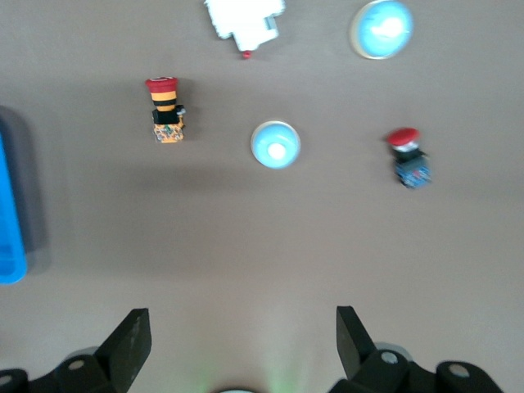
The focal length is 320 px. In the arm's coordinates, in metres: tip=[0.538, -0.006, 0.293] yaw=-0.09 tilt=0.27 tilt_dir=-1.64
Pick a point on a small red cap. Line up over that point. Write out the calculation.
Small red cap: pixel (401, 137)
Going straight down, the gripper lands at: (252, 159)
Error right in the picture ≈ 0.196 m
Error up in the picture ≈ 0.034 m
Picture right, in the arm's axes = (cos(yaw), sin(yaw)) = (cos(-0.09), sin(-0.09)) = (0.996, -0.090)
Picture up, in the arm's axes = (-sin(yaw), cos(yaw)) = (0.090, 0.996)
Move = error right * picture right + error up * picture up = 0.196 * (0.996, -0.090) + 0.034 * (0.090, 0.996) = (0.198, 0.016) m
Goal = tip + move = (0.538, -0.006) + (0.198, 0.016) = (0.736, 0.010) m
Distance to move = sqrt(0.198^2 + 0.016^2) = 0.199 m
Lined up before moving (within 0.02 m)? 0.199 >= 0.02, so no
